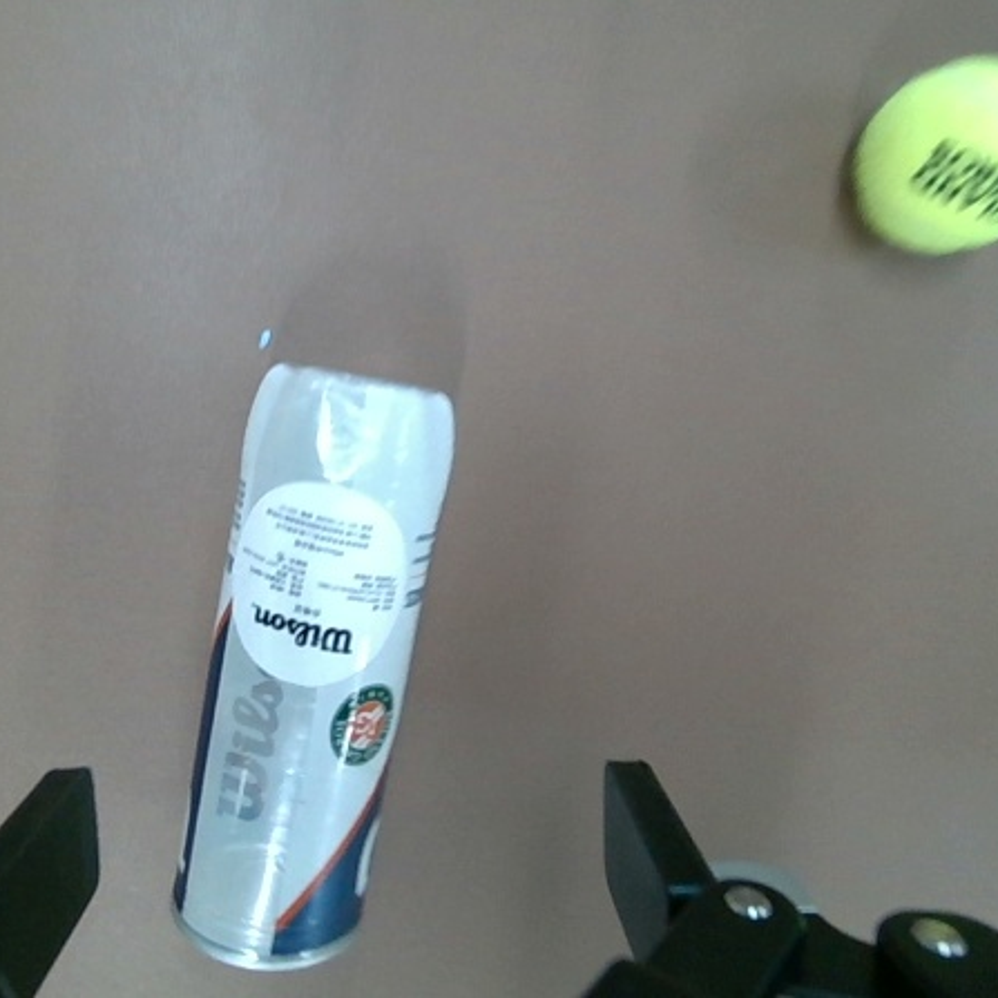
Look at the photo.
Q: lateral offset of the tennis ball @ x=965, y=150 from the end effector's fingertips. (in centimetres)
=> Roughly 21.0 cm right.
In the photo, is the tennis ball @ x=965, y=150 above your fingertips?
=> Yes.
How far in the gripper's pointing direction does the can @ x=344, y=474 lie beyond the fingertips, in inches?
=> I'd say 5.1 in.
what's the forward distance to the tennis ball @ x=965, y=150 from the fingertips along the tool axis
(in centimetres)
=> Around 15.5 cm to go.
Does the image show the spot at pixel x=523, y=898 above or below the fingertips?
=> In the image, the spot at pixel x=523, y=898 is below the fingertips.
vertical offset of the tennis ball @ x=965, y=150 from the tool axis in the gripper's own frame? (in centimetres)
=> Shift 15.4 cm up.
